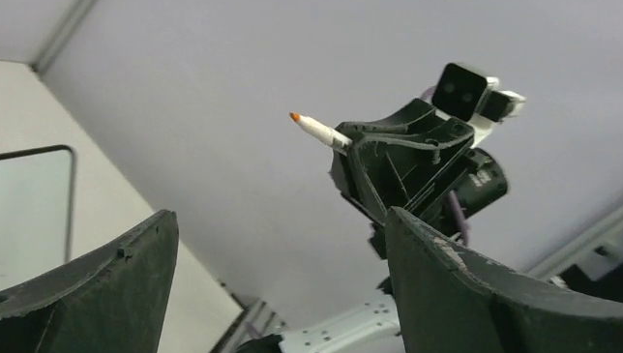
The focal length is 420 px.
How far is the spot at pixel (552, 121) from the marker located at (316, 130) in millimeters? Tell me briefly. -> About 658mm.
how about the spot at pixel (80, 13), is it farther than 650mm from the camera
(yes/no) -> Yes.
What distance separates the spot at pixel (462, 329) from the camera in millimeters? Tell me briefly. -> Estimated at 86mm.
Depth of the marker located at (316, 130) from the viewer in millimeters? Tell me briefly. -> 242mm.
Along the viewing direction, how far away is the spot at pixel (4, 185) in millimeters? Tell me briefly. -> Roughly 384mm from the viewpoint.
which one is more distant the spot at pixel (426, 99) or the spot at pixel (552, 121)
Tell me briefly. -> The spot at pixel (552, 121) is the farther one.
